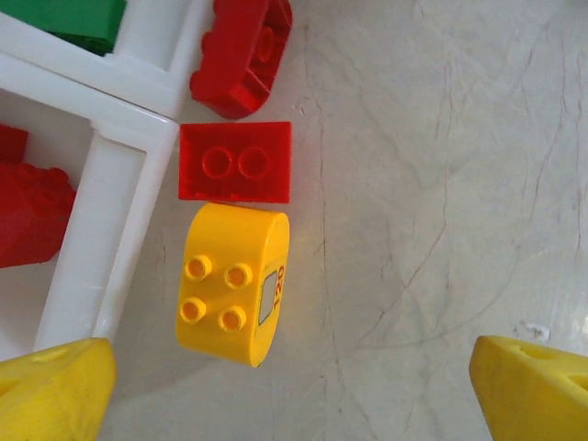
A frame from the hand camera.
Please give distance of the spot at column 435, row 207 from the desk at column 441, row 184. I need it in cm.
1.0 cm
how far away is the desk at column 441, row 184 from the camera in this shot
[a] 6.1 cm [b] 9.6 cm [c] 23.3 cm [d] 14.9 cm
[d] 14.9 cm
The rounded red brick at column 242, row 55 from the flat red brick at column 236, row 162, distance?
[a] 4.0 cm [b] 7.9 cm
[a] 4.0 cm
What's the camera depth reading for the rounded red brick at column 242, row 55?
[a] 9.3 cm [b] 13.5 cm
[b] 13.5 cm
The flat red brick at column 236, row 162 is how far from the camera?
[a] 14.8 cm [b] 26.1 cm [c] 81.8 cm [d] 46.2 cm
[a] 14.8 cm
Find the depth of the spot at column 171, row 130.
[a] 7.4 cm [b] 14.6 cm
[b] 14.6 cm
distance from camera to the spot at column 214, row 16?
[a] 8.3 cm [b] 14.3 cm
[b] 14.3 cm
